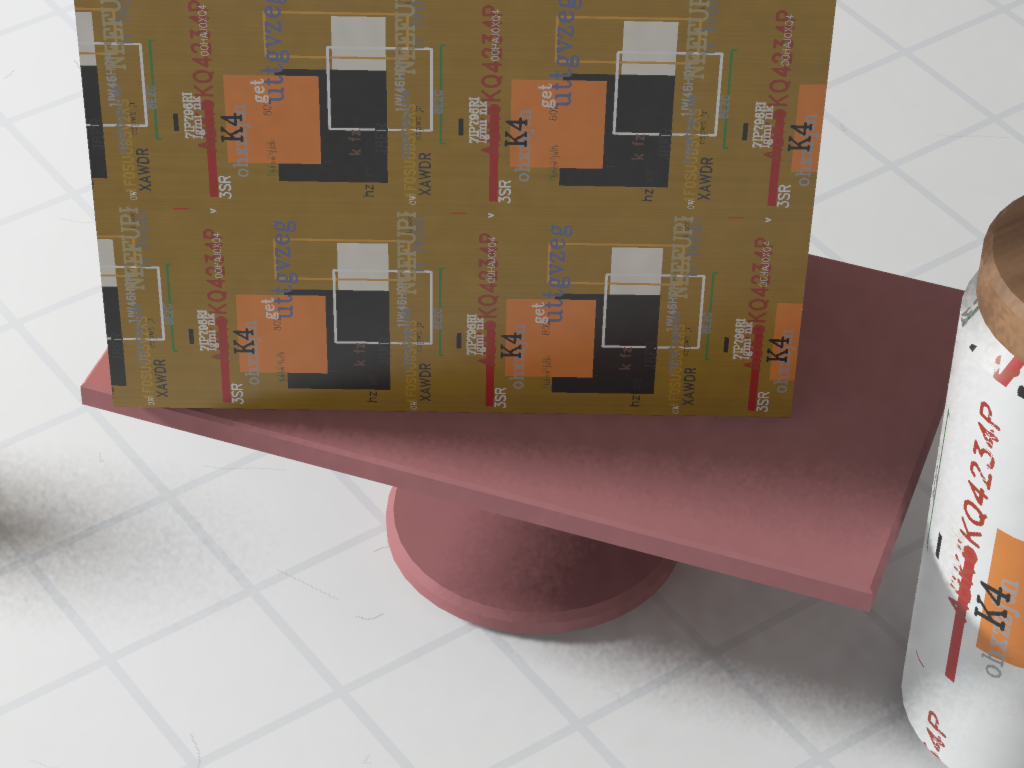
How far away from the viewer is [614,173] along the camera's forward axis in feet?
2.252

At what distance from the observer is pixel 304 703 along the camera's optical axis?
759mm

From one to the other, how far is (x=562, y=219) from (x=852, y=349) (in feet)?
0.335

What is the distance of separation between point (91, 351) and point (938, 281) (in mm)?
251

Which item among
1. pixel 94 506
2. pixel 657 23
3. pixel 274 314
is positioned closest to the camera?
pixel 657 23

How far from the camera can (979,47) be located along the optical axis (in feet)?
3.202

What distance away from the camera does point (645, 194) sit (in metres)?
0.691

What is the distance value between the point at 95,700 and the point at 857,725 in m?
0.194

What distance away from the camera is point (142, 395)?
73.4 cm

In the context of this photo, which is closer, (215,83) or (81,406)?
(215,83)

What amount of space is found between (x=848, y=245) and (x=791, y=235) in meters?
0.204

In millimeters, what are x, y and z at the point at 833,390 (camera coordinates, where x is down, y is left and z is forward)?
(2, -81, 747)

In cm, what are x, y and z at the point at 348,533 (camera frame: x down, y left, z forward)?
(4.0, 4.4, 80.4)

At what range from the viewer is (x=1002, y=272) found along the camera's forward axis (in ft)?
2.147

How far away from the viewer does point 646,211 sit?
0.694 meters

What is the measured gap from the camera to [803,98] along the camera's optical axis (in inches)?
26.45

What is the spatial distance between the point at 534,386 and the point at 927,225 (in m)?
0.219

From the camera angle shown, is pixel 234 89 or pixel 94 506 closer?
pixel 234 89

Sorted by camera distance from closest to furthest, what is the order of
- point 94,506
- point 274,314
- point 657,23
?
point 657,23, point 274,314, point 94,506

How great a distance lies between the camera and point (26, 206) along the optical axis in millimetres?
906

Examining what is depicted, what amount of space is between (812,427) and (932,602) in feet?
0.174

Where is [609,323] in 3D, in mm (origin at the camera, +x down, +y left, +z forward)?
(-15, -23, 717)

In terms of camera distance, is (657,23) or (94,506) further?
(94,506)
